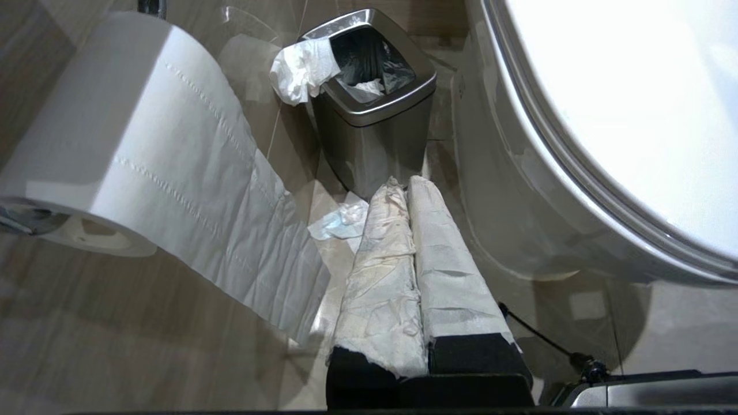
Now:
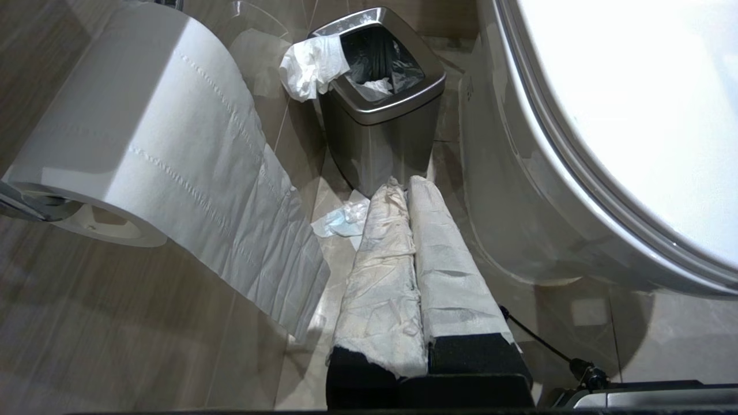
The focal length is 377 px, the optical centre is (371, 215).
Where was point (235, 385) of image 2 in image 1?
[236, 391]
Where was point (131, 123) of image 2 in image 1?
[116, 133]
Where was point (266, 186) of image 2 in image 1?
[258, 191]
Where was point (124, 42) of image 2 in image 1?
[107, 52]
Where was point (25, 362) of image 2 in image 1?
[19, 377]
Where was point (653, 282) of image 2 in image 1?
[649, 273]
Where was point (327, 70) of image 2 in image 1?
[318, 72]
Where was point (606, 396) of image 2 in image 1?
[607, 389]
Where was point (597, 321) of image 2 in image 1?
[596, 314]
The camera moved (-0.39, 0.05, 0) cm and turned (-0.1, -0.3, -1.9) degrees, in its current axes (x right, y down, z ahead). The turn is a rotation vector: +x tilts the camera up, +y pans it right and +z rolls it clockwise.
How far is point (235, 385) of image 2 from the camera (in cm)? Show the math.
Same point in image 1: (236, 391)
Lens distortion: small
Without the rotation = (236, 391) rotated by (0.1, 0.3, 1.9) degrees = (233, 385)
Shift in x = 233 - 235 = -2 px, too small to triangulate
Depth ≈ 48.7 cm
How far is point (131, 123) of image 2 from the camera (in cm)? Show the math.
Same point in image 1: (116, 133)
Lens distortion: small
Without the rotation = (116, 133) rotated by (0.1, 0.3, 1.9) degrees = (122, 124)
Shift in x = 122 - 131 = -9 px, too small to triangulate
Depth ≈ 14.7 cm
